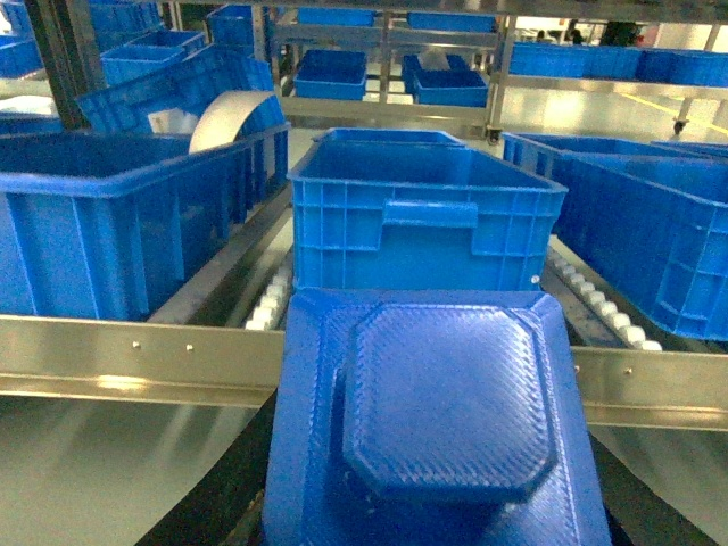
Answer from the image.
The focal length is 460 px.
camera depth of the spot at pixel x=88, y=41 = 1.08 metres
Euclidean the spot at pixel x=626, y=352–the spot at pixel x=466, y=205 = 0.23 metres
the spot at pixel x=89, y=84 vs the spot at pixel x=282, y=438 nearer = The spot at pixel x=282, y=438
